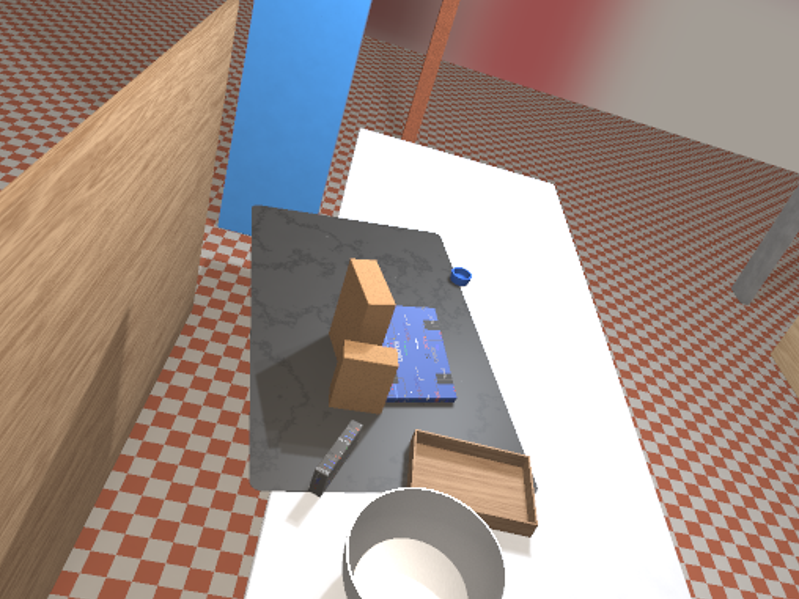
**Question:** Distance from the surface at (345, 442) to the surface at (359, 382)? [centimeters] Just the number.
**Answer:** 9.9

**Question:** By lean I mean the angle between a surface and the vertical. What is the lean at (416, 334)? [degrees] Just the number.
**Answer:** 76

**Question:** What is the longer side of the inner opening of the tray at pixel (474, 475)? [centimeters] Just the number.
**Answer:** 16.3

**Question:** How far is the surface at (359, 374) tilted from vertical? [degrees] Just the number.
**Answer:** 0

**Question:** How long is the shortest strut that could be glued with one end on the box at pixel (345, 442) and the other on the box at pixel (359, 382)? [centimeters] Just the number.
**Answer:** 5.5

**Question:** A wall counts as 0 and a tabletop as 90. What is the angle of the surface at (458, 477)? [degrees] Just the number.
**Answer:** 90

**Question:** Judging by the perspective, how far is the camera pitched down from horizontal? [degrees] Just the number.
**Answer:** 35

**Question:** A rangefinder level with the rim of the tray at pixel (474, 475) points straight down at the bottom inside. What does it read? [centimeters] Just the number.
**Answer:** 2.3

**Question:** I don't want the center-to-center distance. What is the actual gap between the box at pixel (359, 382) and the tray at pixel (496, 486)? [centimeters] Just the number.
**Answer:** 5.9

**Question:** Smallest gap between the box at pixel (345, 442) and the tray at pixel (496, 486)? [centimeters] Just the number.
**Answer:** 7.3

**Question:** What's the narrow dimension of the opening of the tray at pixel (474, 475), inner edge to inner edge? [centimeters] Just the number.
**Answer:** 11.0

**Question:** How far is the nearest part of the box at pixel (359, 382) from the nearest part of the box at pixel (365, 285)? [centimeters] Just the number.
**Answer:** 1.8

